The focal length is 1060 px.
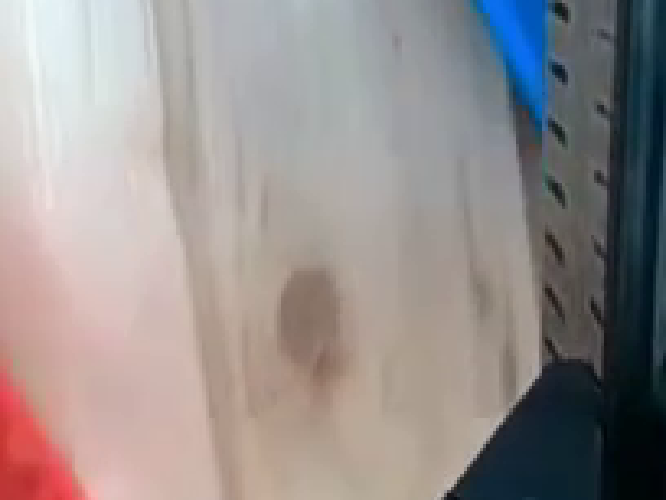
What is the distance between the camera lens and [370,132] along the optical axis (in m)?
0.305

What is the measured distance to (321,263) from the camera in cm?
30.3

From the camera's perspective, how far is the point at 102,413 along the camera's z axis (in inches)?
11.81

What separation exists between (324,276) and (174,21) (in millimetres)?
83

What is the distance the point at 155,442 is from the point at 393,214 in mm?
90

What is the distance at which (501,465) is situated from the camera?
79mm

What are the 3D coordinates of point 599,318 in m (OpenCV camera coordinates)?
(0.025, 0.007, 0.098)

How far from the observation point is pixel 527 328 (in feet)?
0.996

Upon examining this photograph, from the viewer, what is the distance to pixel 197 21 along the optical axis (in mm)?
305

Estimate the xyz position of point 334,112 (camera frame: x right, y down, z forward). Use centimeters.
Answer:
(0.2, -3.9, 30.5)

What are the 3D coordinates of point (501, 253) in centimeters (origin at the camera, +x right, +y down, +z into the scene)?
(5.0, 0.1, 30.4)

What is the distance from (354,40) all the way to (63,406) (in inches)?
5.05

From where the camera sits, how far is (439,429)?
0.989 feet

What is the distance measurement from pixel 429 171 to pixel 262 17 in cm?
6.4

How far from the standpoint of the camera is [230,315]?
302 millimetres

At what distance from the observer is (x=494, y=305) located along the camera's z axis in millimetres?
303
